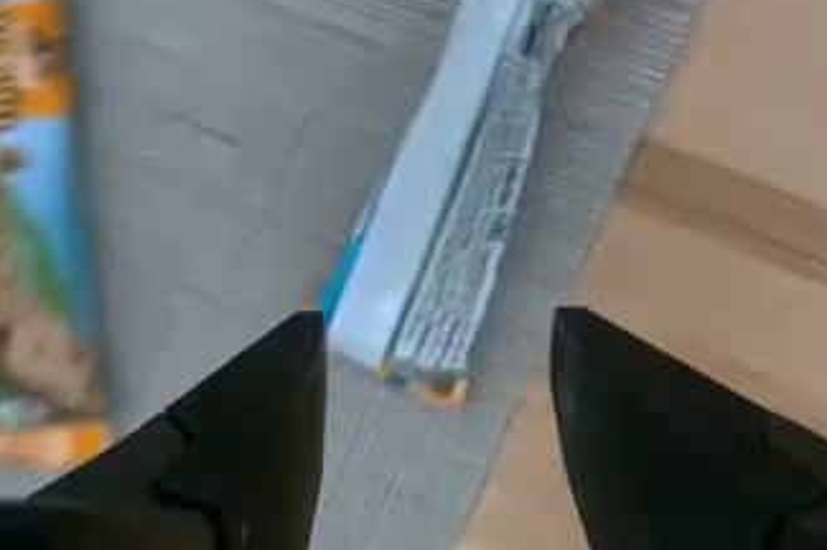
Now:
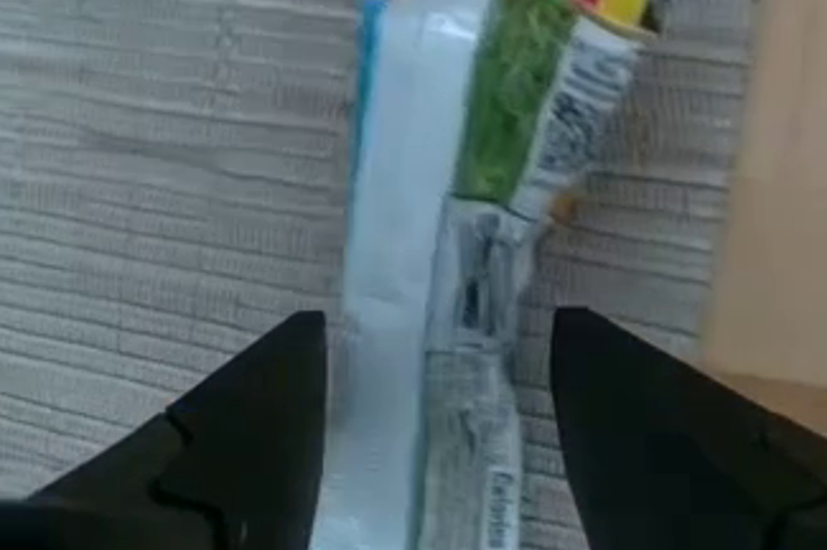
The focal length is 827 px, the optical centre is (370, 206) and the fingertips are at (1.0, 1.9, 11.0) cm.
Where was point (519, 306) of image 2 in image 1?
[555, 56]
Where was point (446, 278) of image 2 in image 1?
[522, 15]
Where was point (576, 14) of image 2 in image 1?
out of view
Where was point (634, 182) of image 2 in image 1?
[636, 13]
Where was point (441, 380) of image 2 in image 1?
[501, 79]
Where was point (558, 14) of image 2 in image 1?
out of view
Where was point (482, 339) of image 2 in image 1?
[531, 63]
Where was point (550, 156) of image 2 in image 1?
out of view
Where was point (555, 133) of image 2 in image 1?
out of view
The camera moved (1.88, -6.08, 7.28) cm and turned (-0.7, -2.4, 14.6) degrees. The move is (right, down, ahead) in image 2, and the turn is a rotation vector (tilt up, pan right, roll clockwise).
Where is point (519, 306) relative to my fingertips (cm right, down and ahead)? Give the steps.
In image 1: (555, 56)
Lens distortion: small
With the camera's turn undone = (555, 56) rotated by (0.7, 2.4, -14.6) degrees = (546, -3)
Parallax in y = -3 − 306 = -309 px
Pixels from centre = -3 − 206 = -209 px
Depth = (focal length × move down − pixels from centre × move ahead) / parallax = (827 × (-6.08) − (-209) × 7.28) / (-309) = (-5028.16 − (-1521.52)) / (-309) = -3506.64 / (-309) = 11.3 cm
Right of the camera = (x − centre x) × depth / focal length = (519 − 370) × 11.3 / 827 = 2.0 cm
Down from the camera = (y − centre y) × depth / focal length = (306 − 206) × 11.3 / 827 = 1.4 cm
Offset = (right, down, depth) − fingertips = (2.0, 1.4, 11.3) − (1.0, 1.9, 11.0) = (1.0, -0.5, 0.3) cm
Between the fingers? maybe
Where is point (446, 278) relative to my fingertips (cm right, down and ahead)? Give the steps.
In image 1: (522, 15)
Lens distortion: small
With the camera's turn undone = (522, 15) rotated by (0.7, 2.4, -14.6) degrees = (503, -34)
Parallax in y = -34 − 278 = -312 px
Pixels from centre = -34 − 206 = -240 px
Depth = (focal length × move down − pixels from centre × move ahead) / parallax = (827 × (-6.08) − (-240) × 7.28) / (-312) = (-5028.16 − (-1747.2)) / (-312) = -3280.96 / (-312) = 10.5 cm
Right of the camera = (x − centre x) × depth / focal length = (446 − 370) × 10.5 / 827 = 1.0 cm
Down from the camera = (y − centre y) × depth / focal length = (278 − 206) × 10.5 / 827 = 0.9 cm
Offset = (right, down, depth) − fingertips = (1.0, 0.9, 10.5) − (1.0, 1.9, 11.0) = (0.0, -1.0, -0.5) cm
Between the fingers? maybe
